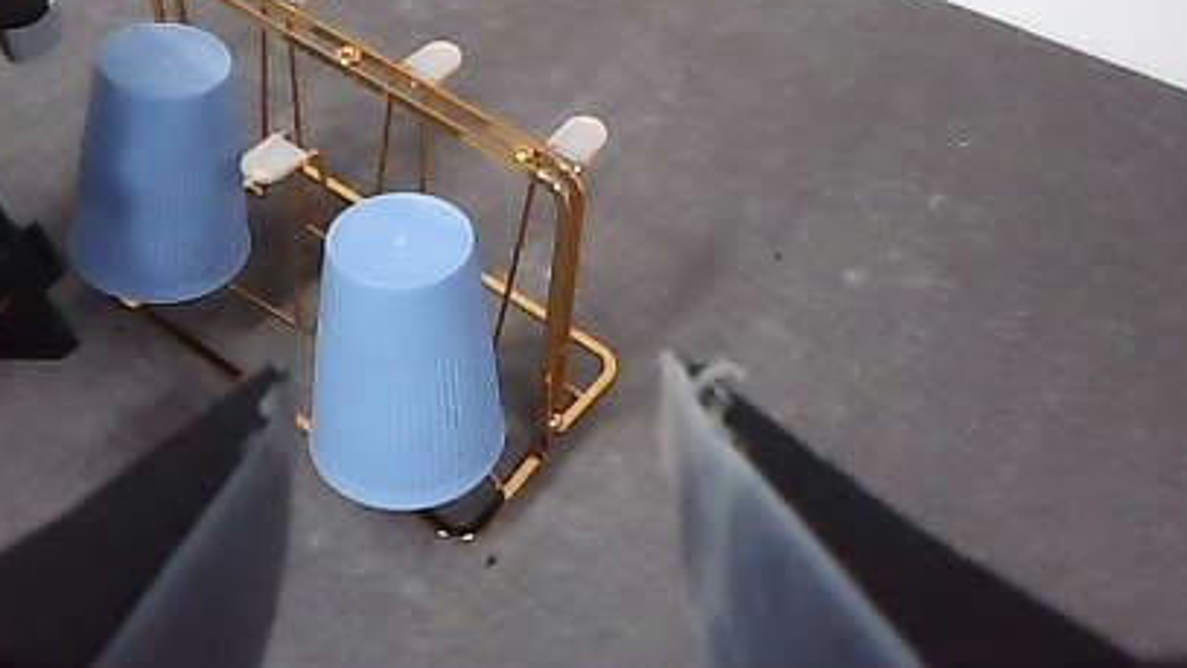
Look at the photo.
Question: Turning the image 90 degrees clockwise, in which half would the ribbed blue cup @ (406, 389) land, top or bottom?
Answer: top

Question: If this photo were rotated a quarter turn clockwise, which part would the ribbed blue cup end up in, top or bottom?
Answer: top

